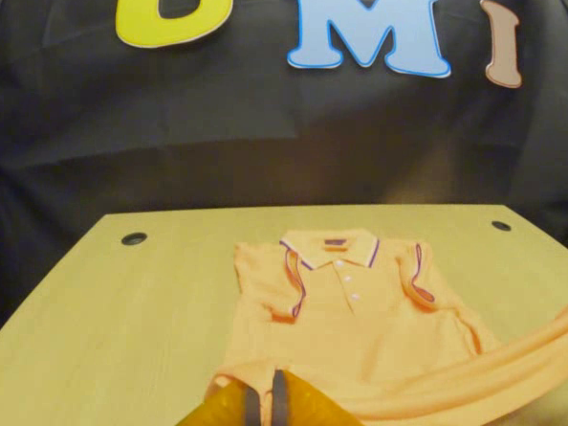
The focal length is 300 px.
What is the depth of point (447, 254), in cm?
53.0
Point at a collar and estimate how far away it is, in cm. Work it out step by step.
Location: (321, 245)
Endpoints: (291, 249), (378, 247)
Span in the image = sqrt((378 - 291)^2 + (249 - 247)^2) = 87 px
True span: about 16.6 cm
Distance from the camera = focal length * true span / span in the image = 300 * 16.6 / 87 = 57.2 cm
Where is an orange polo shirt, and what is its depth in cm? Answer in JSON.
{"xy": [355, 319], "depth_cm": 39.0}
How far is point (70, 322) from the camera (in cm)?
38.0
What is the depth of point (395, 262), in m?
0.50
